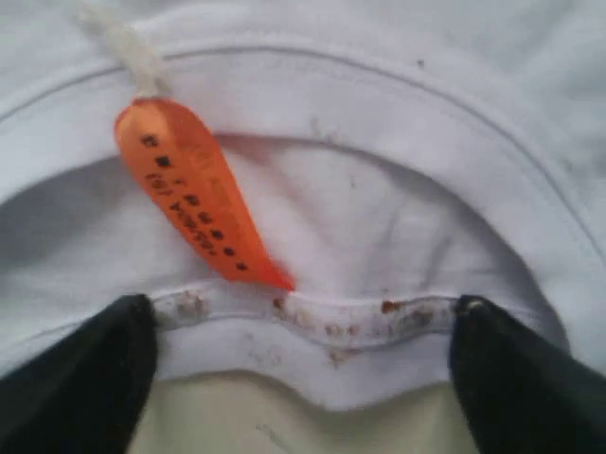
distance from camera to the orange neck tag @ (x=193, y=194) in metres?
0.095 m
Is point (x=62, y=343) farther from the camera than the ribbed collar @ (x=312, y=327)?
no
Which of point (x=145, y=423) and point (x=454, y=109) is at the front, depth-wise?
point (x=454, y=109)
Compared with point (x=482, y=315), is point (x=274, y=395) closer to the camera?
no
